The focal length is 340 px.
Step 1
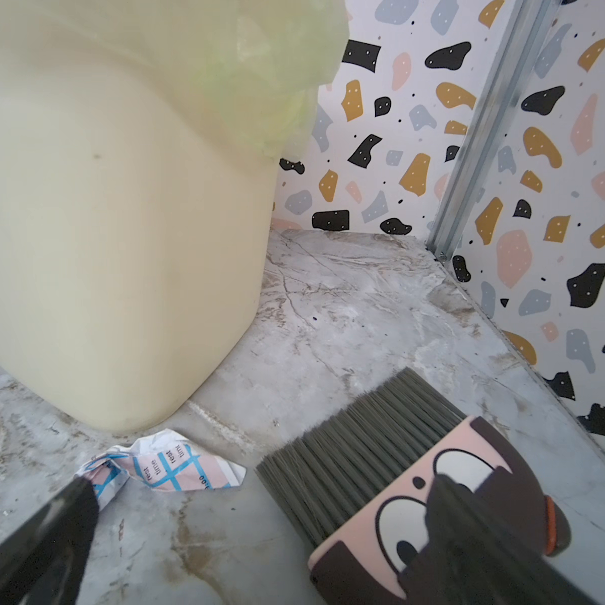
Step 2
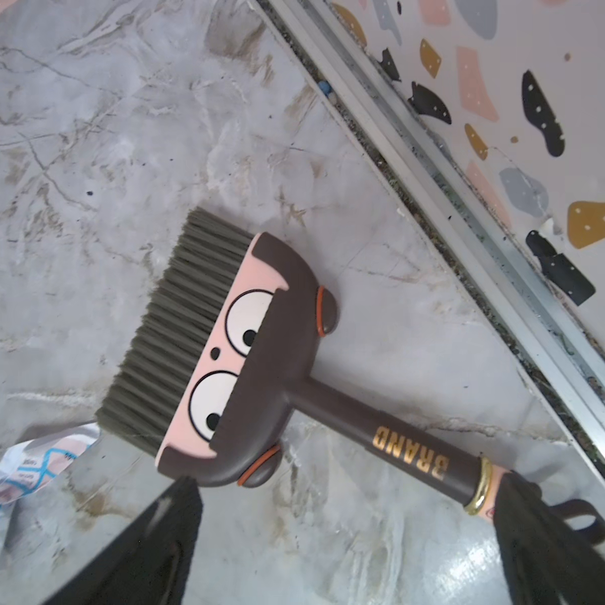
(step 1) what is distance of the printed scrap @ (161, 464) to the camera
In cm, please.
20.1
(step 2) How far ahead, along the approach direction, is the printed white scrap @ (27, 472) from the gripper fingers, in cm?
9.3
